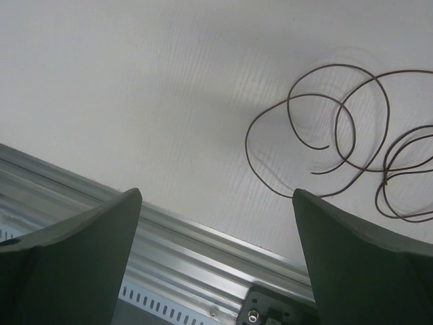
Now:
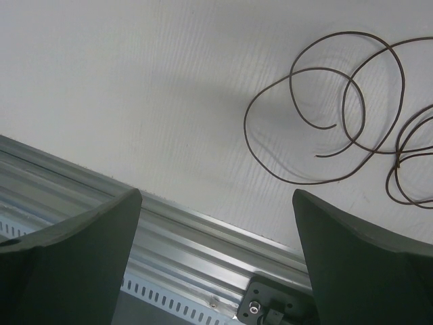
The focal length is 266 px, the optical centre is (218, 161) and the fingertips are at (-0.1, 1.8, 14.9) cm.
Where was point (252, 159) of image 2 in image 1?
[252, 175]
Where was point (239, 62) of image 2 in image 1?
[242, 84]
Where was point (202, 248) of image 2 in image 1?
[202, 257]
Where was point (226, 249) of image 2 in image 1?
[225, 259]
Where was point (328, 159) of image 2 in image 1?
[322, 176]
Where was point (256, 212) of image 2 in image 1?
[255, 225]
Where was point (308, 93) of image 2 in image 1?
[303, 116]
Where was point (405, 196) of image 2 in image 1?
[393, 211]
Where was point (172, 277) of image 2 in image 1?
[173, 287]
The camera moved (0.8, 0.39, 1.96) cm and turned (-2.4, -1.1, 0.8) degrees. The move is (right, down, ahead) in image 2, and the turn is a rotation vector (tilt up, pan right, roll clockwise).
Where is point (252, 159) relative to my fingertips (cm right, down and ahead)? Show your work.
Same point in image 1: (252, 175)
Lens distortion: small
With the camera's turn undone = (252, 175) rotated by (2.4, 1.1, -0.8) degrees = (257, 163)
Parallax in x = 257 - 252 = 5 px, too small to triangulate
Depth ≈ 26.5 cm
Right of the camera = (x - centre x) * depth / focal length = (252 - 218) * 26.5 / 266 = 3.4 cm
Down from the camera = (y - centre y) * depth / focal length = (159 - 161) * 26.5 / 266 = -0.2 cm
From the fingertips = (right, down, depth) - fingertips = (3.4, -0.2, 26.5) - (-0.1, 1.8, 14.9) = (3.5, -2.0, 11.6) cm
Between the fingers? no
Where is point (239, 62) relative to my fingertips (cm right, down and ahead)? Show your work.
Same point in image 1: (242, 84)
Lens distortion: small
With the camera's turn undone = (242, 84) rotated by (2.4, 1.1, -0.8) degrees = (246, 71)
Parallax in y = 71 - 62 = 9 px, too small to triangulate
Depth ≈ 24.0 cm
Right of the camera = (x - centre x) * depth / focal length = (239 - 218) * 24.0 / 266 = 1.9 cm
Down from the camera = (y - centre y) * depth / focal length = (62 - 161) * 24.0 / 266 = -8.9 cm
From the fingertips = (right, down, depth) - fingertips = (1.9, -8.9, 24.0) - (-0.1, 1.8, 14.9) = (2.0, -10.7, 9.1) cm
Between the fingers? no
